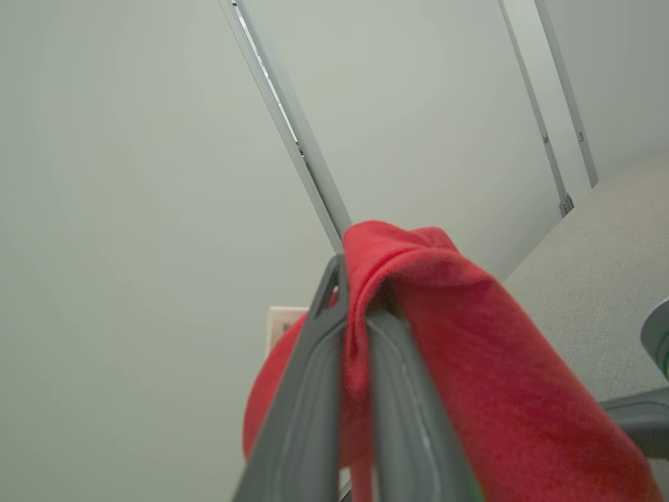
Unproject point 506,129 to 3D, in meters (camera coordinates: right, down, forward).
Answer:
(0.636, -0.448, 1.179)

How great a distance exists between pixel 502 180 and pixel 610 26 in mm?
565

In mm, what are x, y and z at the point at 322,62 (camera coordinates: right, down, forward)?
(-27, -439, 777)

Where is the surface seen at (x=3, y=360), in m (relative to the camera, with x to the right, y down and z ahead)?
(-0.457, 0.152, 0.488)

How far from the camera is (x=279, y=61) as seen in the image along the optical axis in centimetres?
72.3

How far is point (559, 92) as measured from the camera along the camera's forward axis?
1174 mm

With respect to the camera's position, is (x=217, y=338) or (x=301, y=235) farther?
(x=301, y=235)

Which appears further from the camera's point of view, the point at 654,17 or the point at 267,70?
the point at 654,17

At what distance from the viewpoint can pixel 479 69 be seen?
1.103 metres

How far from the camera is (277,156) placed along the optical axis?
71.7 cm

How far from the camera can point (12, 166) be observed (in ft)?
1.648

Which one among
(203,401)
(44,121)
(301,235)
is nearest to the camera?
(44,121)

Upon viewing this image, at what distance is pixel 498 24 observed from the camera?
118.1 cm

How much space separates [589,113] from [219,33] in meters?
1.223

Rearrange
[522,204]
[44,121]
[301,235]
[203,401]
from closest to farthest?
1. [44,121]
2. [203,401]
3. [301,235]
4. [522,204]

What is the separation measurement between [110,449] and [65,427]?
7.3cm

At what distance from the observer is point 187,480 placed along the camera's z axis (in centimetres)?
60.0

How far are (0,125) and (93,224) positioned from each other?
18.3cm

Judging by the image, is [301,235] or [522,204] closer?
[301,235]

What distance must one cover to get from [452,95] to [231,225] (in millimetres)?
802

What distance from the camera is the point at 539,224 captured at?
1272 millimetres

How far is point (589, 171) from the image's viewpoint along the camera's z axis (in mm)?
1196

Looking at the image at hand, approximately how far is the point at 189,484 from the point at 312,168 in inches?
25.22
